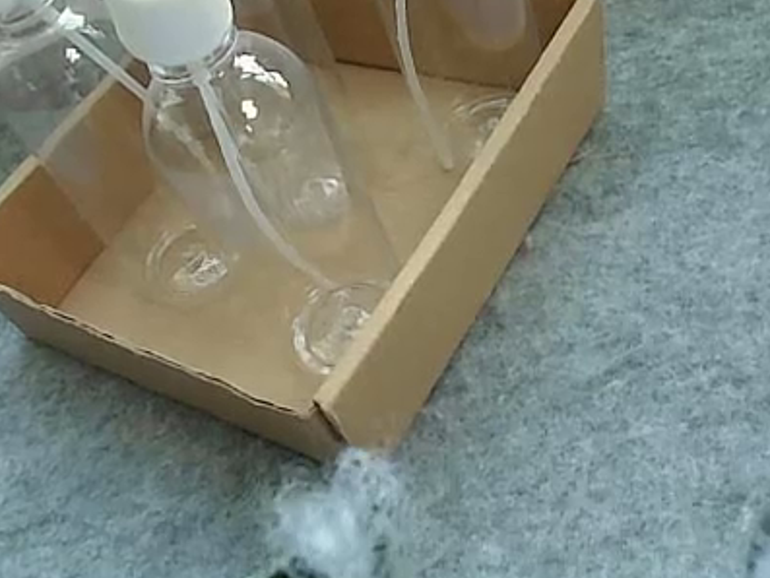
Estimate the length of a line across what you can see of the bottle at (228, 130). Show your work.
Actual size ≈ 4.1 cm
Edges: (164, 175), (311, 74)
Size in the image = √((311 - 164)² + (175 - 74)²) = 178 px
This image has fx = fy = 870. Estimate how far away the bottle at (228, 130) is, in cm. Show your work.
Depth = focal length · actual size / size in the image = 870 · 4.1 / 178 = 20.0 cm
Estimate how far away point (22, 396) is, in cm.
28.2
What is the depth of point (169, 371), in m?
0.227
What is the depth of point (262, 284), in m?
0.278
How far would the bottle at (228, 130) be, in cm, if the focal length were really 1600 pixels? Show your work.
Depth = focal length · actual size / size in the image = 1600 · 4.1 / 178 = 36.9 cm
